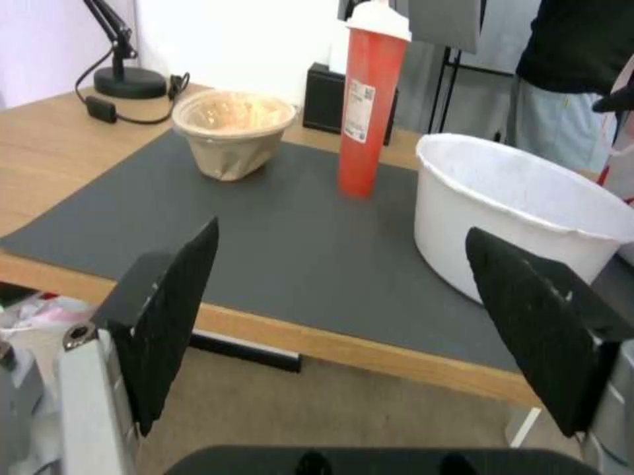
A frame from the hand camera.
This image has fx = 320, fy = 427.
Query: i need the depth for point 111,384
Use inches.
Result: 2.8 inches.
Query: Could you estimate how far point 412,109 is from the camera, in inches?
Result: 128.5 inches.
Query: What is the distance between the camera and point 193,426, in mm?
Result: 1032 millimeters.
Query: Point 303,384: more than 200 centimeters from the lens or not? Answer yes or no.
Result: No.
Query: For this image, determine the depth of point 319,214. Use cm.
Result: 42.7 centimeters.
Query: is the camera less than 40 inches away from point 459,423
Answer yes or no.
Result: No.
